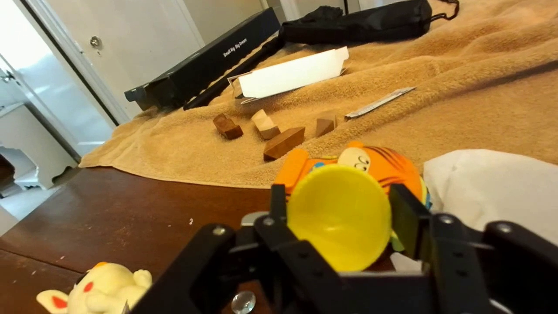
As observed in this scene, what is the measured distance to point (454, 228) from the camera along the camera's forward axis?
11.7cm

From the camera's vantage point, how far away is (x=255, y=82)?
1.582 ft

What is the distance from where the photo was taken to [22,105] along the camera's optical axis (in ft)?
8.599

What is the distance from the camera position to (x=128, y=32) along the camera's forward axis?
1.943 m

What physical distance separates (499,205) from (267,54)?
0.647 metres

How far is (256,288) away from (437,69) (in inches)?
13.42

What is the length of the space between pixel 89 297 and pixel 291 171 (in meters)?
0.194

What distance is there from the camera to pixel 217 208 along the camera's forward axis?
1.258ft

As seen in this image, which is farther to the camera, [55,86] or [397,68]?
[55,86]

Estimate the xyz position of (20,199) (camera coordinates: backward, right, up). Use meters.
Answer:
(-2.700, -2.199, -0.340)

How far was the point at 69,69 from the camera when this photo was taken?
187.1 centimetres

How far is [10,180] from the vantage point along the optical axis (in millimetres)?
3010

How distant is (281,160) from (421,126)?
16.1 cm

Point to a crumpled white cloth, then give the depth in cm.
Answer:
(488, 187), 24.2 cm

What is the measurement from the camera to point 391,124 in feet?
1.201

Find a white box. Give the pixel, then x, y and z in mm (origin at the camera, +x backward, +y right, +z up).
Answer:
(296, 72), at (-488, 23, 134)

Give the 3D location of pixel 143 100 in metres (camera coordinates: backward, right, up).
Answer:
(-0.697, -0.301, 0.129)

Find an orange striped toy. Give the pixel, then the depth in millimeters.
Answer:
(388,168), 243 millimeters

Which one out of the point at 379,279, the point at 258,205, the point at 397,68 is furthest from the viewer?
the point at 397,68

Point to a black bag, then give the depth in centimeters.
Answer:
[361,24], 57.6 centimeters

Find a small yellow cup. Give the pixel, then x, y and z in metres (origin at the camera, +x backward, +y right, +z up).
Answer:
(340,218), at (-0.166, 0.031, -0.031)

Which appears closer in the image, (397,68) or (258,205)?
(258,205)
